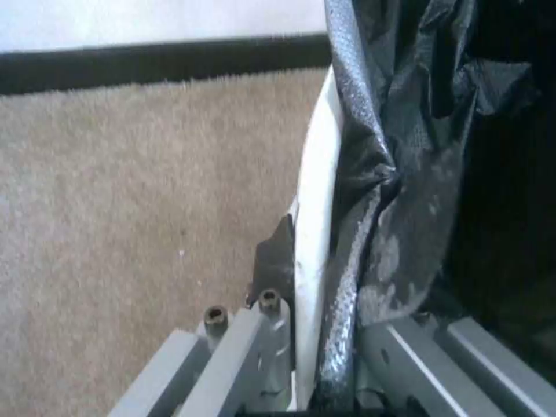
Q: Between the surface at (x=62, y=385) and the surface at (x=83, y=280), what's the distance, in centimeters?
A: 9.0 centimeters.
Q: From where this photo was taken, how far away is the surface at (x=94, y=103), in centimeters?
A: 42.9 centimeters.
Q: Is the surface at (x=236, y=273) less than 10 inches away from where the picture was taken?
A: Nope.
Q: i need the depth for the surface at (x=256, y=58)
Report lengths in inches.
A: 18.5 inches.
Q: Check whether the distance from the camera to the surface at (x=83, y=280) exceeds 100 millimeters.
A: Yep.
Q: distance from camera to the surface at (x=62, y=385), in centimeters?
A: 31.3 centimeters.
